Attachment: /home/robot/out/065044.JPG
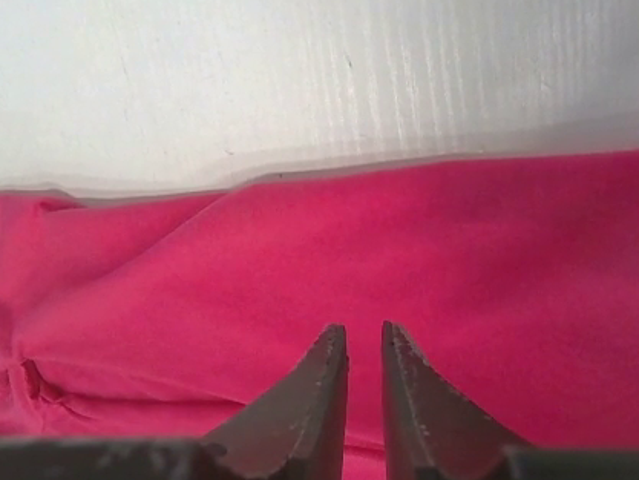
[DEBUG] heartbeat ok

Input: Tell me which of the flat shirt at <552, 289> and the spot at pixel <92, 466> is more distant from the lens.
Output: The flat shirt at <552, 289> is more distant.
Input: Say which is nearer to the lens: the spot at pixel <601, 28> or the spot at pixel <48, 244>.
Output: The spot at pixel <601, 28> is closest.
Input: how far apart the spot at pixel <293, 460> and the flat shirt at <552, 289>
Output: Looks like 0.124 m.
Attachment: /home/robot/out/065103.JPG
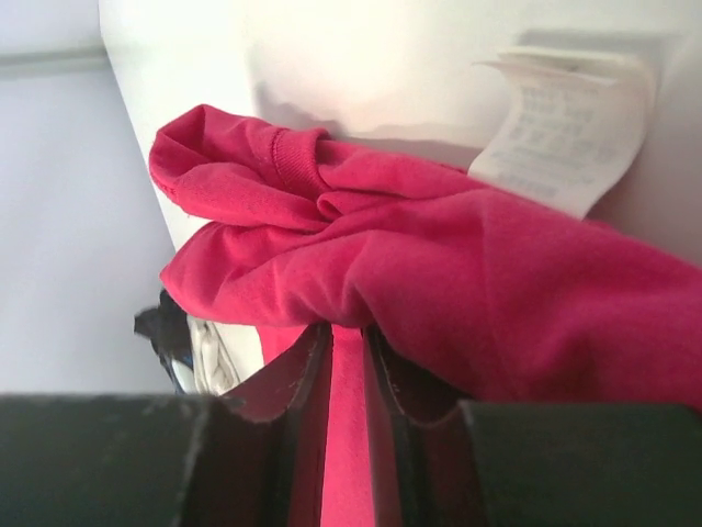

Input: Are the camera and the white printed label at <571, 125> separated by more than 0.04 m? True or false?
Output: true
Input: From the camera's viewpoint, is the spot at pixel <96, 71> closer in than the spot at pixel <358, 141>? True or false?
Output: false
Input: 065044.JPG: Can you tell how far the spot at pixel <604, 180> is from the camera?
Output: Somewhere near 0.150 m.
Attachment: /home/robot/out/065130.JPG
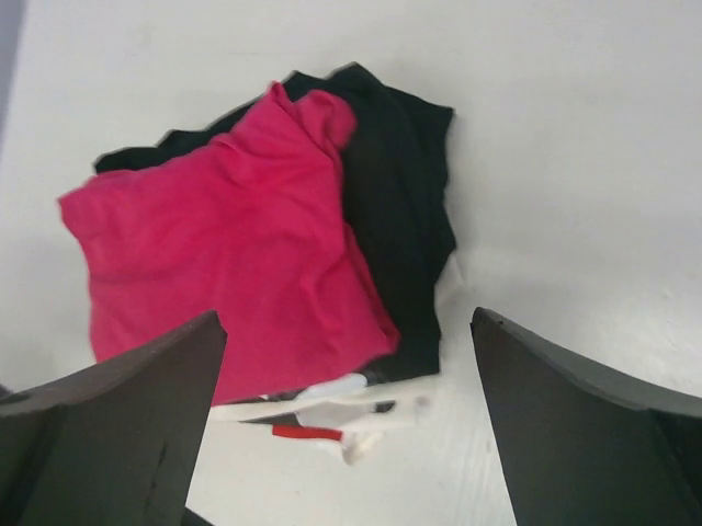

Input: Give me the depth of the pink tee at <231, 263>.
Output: Close to 0.289 m.
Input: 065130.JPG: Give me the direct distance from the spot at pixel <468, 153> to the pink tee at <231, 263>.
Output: Roughly 0.188 m.
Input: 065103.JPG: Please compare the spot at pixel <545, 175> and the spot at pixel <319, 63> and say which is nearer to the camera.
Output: The spot at pixel <545, 175> is closest.
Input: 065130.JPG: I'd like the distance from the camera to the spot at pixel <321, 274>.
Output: It's roughly 0.268 m from the lens.
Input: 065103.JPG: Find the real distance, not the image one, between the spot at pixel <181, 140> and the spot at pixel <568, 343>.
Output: 0.161 m
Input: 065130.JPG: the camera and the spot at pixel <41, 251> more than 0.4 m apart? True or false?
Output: true
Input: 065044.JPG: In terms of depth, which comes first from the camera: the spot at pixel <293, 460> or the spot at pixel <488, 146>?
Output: The nearer one is the spot at pixel <293, 460>.
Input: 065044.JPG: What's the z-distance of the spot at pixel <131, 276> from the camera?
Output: It's roughly 0.275 m from the lens.
